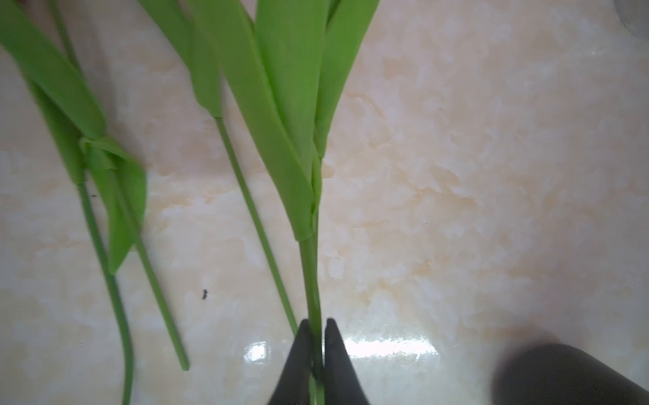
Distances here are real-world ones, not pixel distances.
| point (64, 241) distance from point (528, 233) | 0.37m. |
| depth to the blurry dark blob near (562, 375) | 0.18m. |
| depth reading for point (503, 66) | 0.19m. |
| point (179, 64) distance from viewpoint | 0.17m. |
| the blurry dark blob near (562, 375) distance from point (451, 107) | 0.21m. |
| point (64, 241) distance from viewpoint | 0.17m. |
| distance from point (483, 149) to point (428, 80) | 0.07m. |
| point (451, 107) depth from viewpoint | 0.19m. |
